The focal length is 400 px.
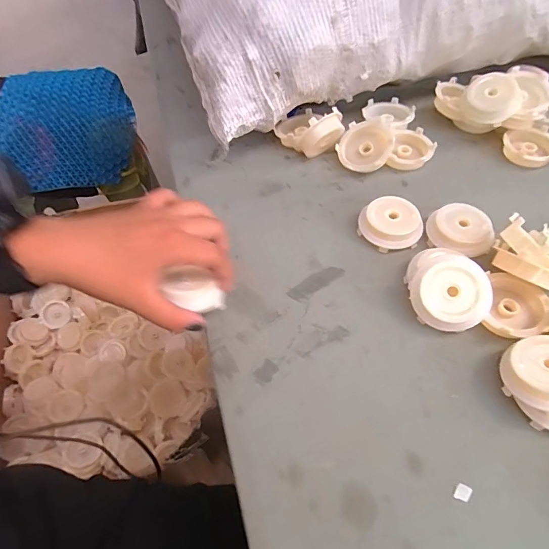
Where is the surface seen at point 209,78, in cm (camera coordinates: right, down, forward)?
(-6.4, -19.2, 39.1)

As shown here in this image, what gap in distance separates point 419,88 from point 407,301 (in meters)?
0.327

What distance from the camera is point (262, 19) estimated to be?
35.5 centimetres

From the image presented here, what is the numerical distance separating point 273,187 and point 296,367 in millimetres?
202

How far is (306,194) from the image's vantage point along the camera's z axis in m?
0.419

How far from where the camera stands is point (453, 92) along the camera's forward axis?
18.17 inches

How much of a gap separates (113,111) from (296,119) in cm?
56.5

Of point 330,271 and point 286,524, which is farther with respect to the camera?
point 330,271

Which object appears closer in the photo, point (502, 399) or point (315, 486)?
point (315, 486)

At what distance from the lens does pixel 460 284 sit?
1.012ft

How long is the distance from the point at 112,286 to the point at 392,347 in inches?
8.36

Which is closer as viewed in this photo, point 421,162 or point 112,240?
point 112,240

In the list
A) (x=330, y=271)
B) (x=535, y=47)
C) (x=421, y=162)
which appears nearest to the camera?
(x=330, y=271)

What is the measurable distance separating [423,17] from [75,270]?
40.3 centimetres

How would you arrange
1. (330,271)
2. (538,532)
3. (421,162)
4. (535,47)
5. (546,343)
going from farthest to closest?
(535,47) > (421,162) > (330,271) > (546,343) > (538,532)

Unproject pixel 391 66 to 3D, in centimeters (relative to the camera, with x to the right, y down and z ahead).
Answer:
(12.5, -22.3, 43.0)

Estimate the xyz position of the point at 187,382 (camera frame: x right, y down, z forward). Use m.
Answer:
(-0.154, 0.192, 0.711)

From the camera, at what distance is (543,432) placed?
0.275m

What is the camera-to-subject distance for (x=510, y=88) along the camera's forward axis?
411mm

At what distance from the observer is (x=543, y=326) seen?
0.994 feet

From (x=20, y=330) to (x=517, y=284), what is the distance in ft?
2.816

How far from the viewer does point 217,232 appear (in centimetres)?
32.0

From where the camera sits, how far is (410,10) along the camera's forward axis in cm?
39.3
